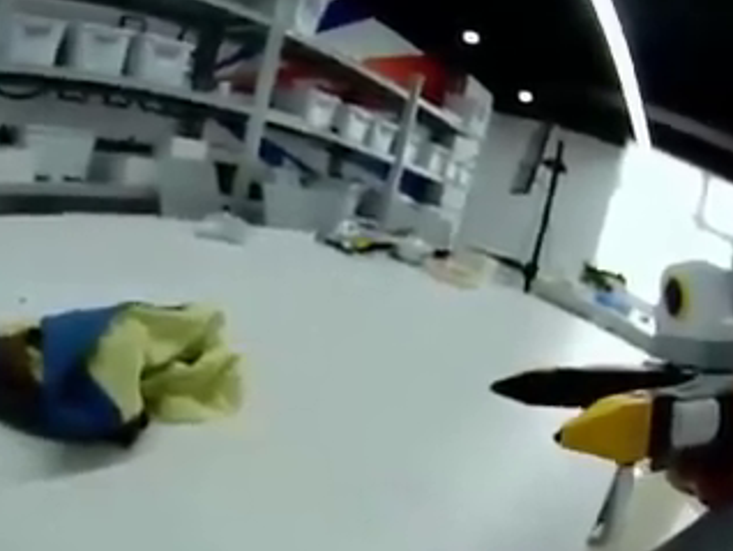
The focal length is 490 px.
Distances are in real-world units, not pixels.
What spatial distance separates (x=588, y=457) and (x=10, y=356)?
0.620 meters

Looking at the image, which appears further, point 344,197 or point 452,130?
point 452,130

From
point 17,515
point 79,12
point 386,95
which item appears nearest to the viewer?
point 17,515

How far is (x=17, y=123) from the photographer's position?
2099 millimetres

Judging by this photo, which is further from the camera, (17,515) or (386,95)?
(386,95)

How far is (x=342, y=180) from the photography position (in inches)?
155.97

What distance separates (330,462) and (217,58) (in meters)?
3.289

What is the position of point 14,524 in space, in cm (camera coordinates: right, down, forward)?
(-18.4, 12.9, 18.6)

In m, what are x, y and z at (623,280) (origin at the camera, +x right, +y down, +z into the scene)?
(2.294, -0.080, 3.925)

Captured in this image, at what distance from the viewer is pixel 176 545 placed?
8.79 inches

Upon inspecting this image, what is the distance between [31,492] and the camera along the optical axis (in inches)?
8.40

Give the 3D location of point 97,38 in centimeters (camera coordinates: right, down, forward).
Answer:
(-112.8, -118.5, 185.5)

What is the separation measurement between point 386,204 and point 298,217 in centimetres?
221.4

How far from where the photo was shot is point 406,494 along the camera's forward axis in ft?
1.144

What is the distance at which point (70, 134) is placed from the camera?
2061 millimetres

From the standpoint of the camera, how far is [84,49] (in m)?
1.821

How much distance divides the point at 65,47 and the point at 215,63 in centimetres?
127.0

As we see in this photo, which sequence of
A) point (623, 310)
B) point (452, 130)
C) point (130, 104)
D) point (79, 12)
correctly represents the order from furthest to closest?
point (452, 130) > point (623, 310) > point (130, 104) > point (79, 12)

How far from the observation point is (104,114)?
2529 millimetres

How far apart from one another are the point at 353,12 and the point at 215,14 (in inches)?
75.94

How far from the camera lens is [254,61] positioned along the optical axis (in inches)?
128.38

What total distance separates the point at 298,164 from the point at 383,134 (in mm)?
731

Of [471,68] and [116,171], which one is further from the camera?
[471,68]
